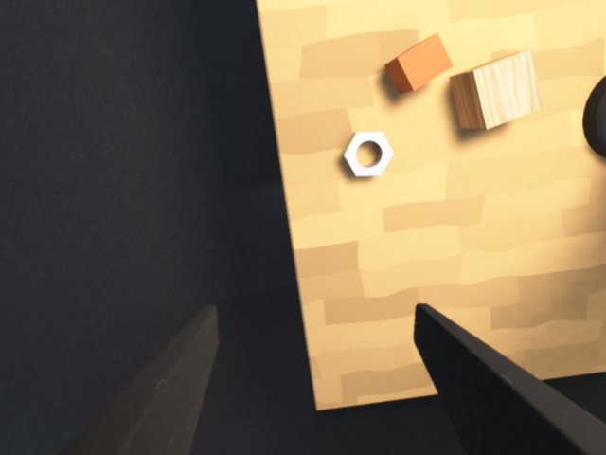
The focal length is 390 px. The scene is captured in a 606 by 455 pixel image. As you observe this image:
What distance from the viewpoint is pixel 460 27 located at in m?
0.346

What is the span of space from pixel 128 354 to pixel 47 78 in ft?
2.875

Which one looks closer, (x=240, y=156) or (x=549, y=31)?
(x=549, y=31)

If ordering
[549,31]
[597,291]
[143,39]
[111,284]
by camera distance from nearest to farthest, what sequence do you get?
1. [549,31]
2. [597,291]
3. [143,39]
4. [111,284]

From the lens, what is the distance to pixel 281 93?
1.159 ft

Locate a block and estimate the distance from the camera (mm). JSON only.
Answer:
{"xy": [418, 64], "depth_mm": 312}

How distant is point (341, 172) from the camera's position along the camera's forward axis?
37.5 centimetres

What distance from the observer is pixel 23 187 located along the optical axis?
3.698 feet

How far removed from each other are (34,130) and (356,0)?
1.104 metres

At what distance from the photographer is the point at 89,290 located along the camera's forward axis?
4.014 ft

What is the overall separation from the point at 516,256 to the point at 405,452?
1.225ft

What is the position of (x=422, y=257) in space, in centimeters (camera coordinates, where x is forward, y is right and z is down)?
(40.3, 12.3, 3.1)

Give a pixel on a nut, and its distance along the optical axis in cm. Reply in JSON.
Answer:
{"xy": [379, 159], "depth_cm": 35.9}

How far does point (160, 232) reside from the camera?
118.4cm

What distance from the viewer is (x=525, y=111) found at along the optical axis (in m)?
0.321

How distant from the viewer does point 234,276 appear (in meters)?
1.234

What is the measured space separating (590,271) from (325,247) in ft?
0.927

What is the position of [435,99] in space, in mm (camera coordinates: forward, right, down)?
(361, 122, -118)

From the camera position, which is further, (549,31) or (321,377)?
(321,377)
